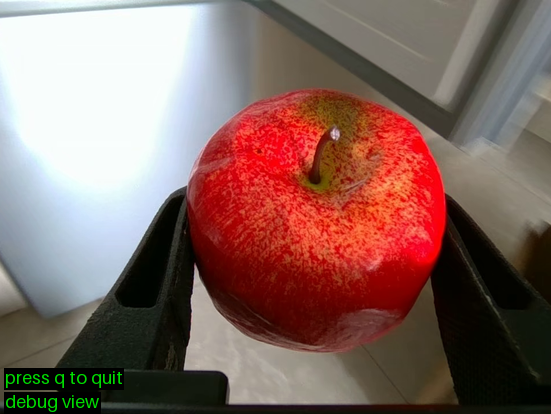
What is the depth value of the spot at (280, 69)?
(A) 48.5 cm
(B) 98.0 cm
B
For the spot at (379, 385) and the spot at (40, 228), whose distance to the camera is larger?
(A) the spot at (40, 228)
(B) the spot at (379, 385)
B
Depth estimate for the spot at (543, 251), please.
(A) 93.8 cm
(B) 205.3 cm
A
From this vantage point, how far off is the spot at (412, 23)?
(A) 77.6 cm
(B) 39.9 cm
B
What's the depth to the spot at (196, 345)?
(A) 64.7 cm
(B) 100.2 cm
B
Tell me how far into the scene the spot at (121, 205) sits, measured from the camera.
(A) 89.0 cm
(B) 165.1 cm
A
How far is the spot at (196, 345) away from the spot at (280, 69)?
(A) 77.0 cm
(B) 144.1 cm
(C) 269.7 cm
A
